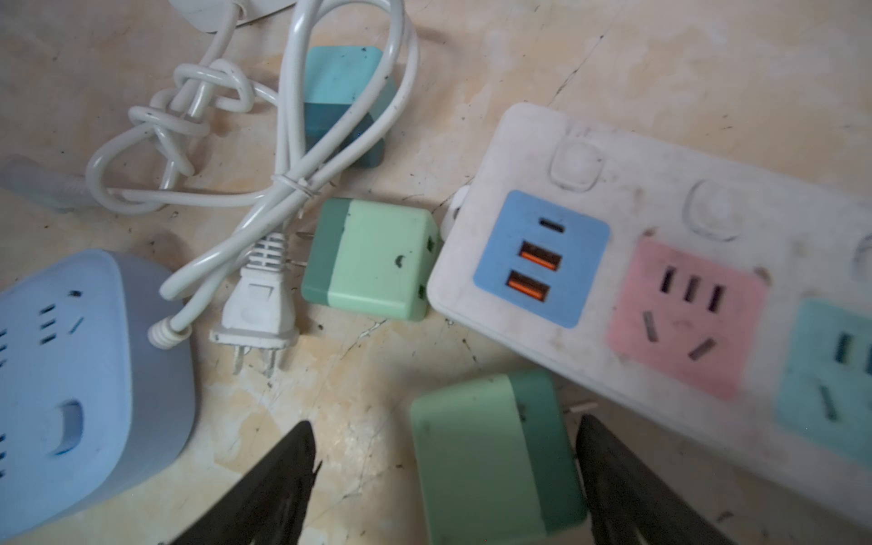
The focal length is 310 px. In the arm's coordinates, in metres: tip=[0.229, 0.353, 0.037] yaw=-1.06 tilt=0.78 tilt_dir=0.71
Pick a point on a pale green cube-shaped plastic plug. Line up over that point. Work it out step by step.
Pale green cube-shaped plastic plug: pixel (491, 453)
Where the gripper would land: (439, 438)
Offset right in the image ≈ 0.016 m
Offset up in the image ≈ -0.003 m
Image right, in the arm's axes = (cos(yaw), sin(yaw)) = (cos(-1.06), sin(-1.06)) = (0.489, -0.872)
Image up, in the arm's axes = (-sin(yaw), cos(yaw)) = (0.872, 0.489)
Move = offset right × image right + offset up × image up = 0.016 × (0.489, -0.872) + (-0.003) × (0.872, 0.489) = (0.005, -0.015) m
Target = tip + move = (0.229, 0.353) + (0.005, -0.015) = (0.234, 0.338) m
Length of the move = √(0.005² + (-0.015)²) = 0.016 m
Lined up to begin with (within 0.02 m)? 0.016 < 0.02, so yes
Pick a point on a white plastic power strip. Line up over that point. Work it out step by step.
White plastic power strip: pixel (519, 141)
Where the gripper would land: (439, 438)
Offset right in the image ≈ 0.031 m
Offset up in the image ≈ 0.090 m
Image right, in the arm's axes = (cos(yaw), sin(yaw)) = (cos(-1.06), sin(-1.06)) = (0.489, -0.872)
Image up, in the arm's axes = (-sin(yaw), cos(yaw)) = (0.872, 0.489)
Move = offset right × image right + offset up × image up = 0.031 × (0.489, -0.872) + 0.090 × (0.872, 0.489) = (0.094, 0.017) m
Target = tip + move = (0.229, 0.353) + (0.094, 0.017) = (0.323, 0.370) m
Length of the move = √(0.094² + 0.017²) = 0.096 m
Lined up to begin with (within 0.02 m)? 0.096 ≥ 0.02, so no
